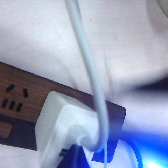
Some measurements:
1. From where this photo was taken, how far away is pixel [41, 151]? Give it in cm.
10.1
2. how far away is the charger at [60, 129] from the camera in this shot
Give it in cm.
9.5
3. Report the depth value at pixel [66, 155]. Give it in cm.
8.5
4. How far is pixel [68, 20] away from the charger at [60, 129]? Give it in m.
0.133
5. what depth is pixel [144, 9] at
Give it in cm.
21.5
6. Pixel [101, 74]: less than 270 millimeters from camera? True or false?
True
